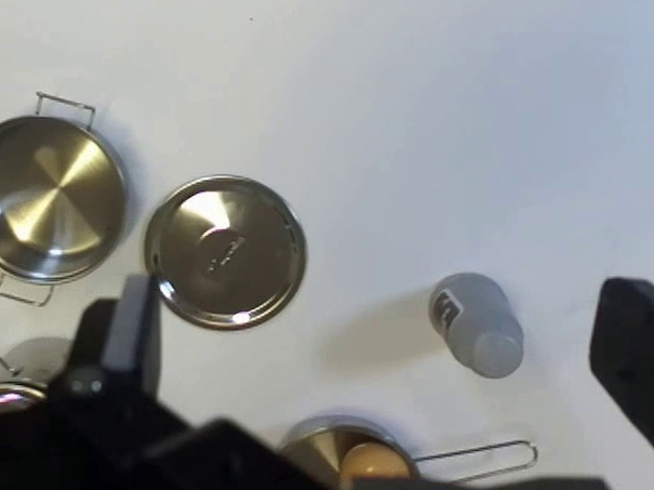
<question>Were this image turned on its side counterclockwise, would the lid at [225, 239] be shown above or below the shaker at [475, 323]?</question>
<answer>below</answer>
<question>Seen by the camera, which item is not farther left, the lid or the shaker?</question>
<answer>the shaker</answer>
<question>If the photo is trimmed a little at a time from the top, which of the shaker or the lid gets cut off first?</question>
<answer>the lid</answer>
